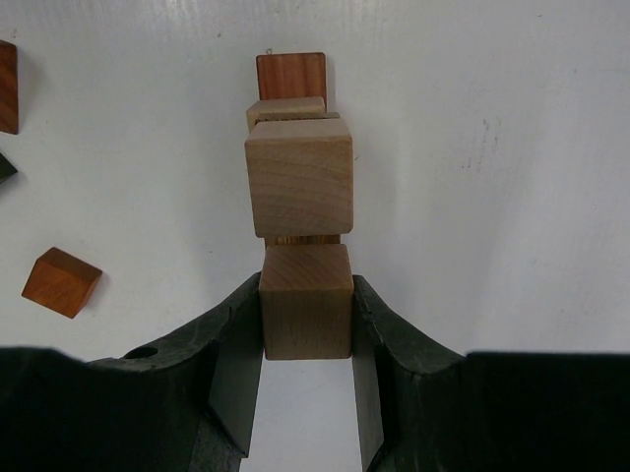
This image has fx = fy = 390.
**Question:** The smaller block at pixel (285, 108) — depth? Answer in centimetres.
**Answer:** about 14.2 cm

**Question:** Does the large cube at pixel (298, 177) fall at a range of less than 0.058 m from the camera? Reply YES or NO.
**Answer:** NO

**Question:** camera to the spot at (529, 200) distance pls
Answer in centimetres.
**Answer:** about 21.0 cm

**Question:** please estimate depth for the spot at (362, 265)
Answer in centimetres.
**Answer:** about 22.6 cm

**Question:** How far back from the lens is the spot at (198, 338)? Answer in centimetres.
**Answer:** about 8.4 cm

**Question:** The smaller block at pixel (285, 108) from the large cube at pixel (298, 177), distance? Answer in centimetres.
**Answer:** about 4.6 cm

